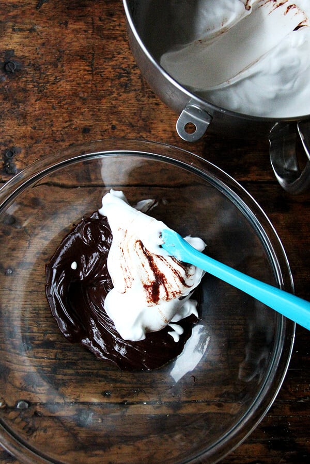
Operator: How far does the camera sit from pixel (309, 392)?
Robot: 642 millimeters
Operator: How far does the camera sit from the metal bowl handle at (192, 122)?
Robot: 561 millimeters
Operator: How far does the camera sit from the melted chocolate at (91, 297)?
Robot: 621 millimeters
